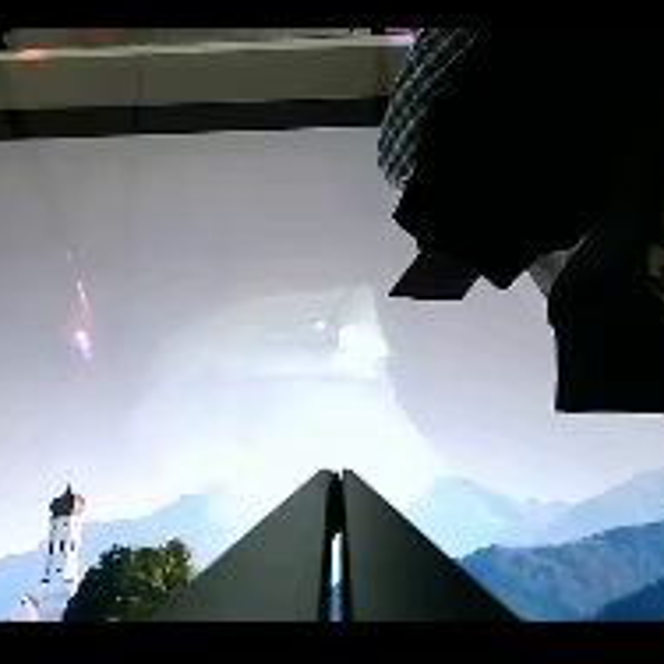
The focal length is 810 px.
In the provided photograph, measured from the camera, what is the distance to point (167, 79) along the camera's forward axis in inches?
30.04

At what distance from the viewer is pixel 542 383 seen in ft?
1.870

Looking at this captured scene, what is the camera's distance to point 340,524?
0.145 metres

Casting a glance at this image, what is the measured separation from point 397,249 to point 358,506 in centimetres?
51.0

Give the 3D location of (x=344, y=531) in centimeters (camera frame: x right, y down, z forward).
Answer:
(0.2, 3.5, 14.0)

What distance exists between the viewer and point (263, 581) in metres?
0.112

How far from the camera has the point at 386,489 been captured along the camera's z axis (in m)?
0.514

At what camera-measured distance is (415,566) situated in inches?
4.67

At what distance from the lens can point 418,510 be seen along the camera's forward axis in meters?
0.506

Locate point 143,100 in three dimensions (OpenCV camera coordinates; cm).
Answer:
(-17.7, -21.6, 75.6)

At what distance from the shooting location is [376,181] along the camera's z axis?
69.1 cm

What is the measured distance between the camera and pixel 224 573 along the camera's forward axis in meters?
0.114

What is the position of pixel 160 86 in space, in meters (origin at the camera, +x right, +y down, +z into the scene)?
(-0.161, -0.230, 0.761)
